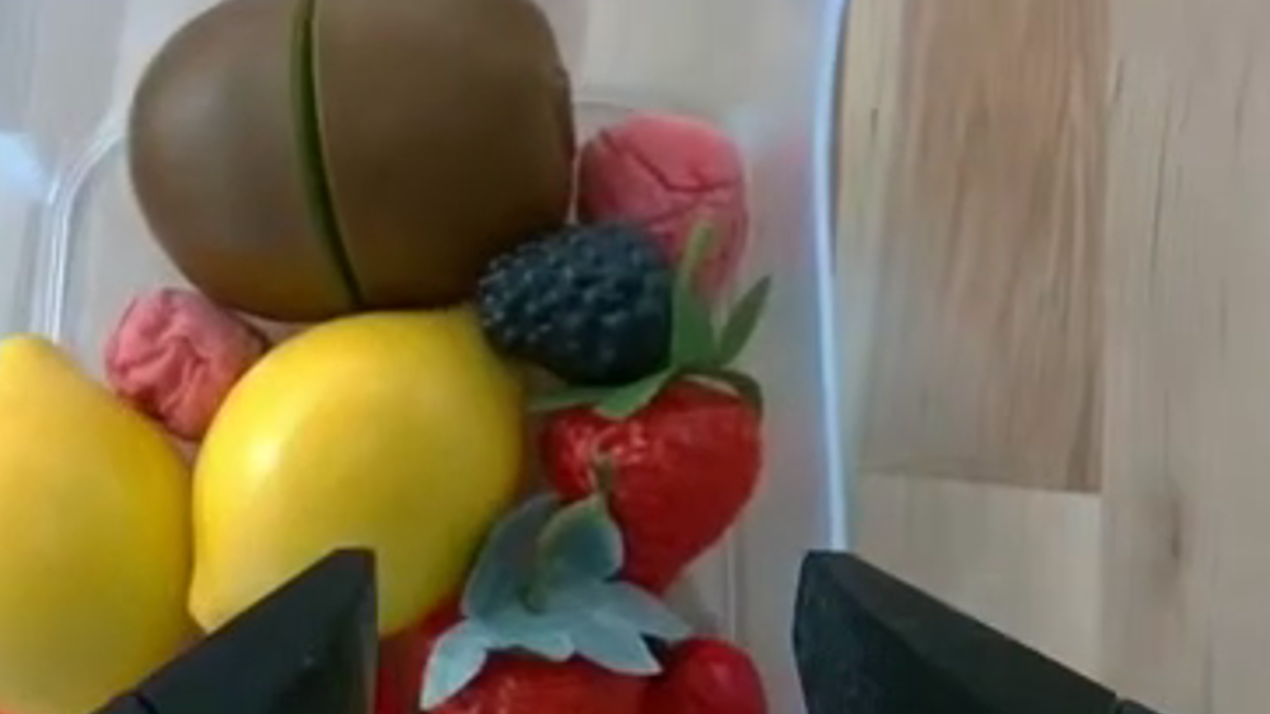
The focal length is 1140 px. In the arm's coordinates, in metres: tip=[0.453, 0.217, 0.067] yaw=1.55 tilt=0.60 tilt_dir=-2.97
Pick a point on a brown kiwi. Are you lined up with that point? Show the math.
Brown kiwi: at (355, 134)
Spot straight below the gripper: (627, 631)
Offset right in the image ~ -0.032 m
Offset up in the image ~ 0.062 m
Image right, in the arm's axes = (cos(yaw), sin(yaw)) = (cos(1.55), sin(1.55)) = (0.021, 1.000)
Image up, in the arm's axes = (-sin(yaw), cos(yaw)) = (-1.000, 0.021)
Move = offset right * image right + offset up * image up = -0.032 * (0.021, 1.000) + 0.062 * (-1.000, 0.021) = (-0.063, -0.031) m
Target = tip + move = (0.453, 0.217) + (-0.063, -0.031) = (0.390, 0.186) m
Length of the move = sqrt((-0.063)**2 + (-0.031)**2) = 0.070 m
Lined up (within 0.02 m)? 0.070 >= 0.02, so no
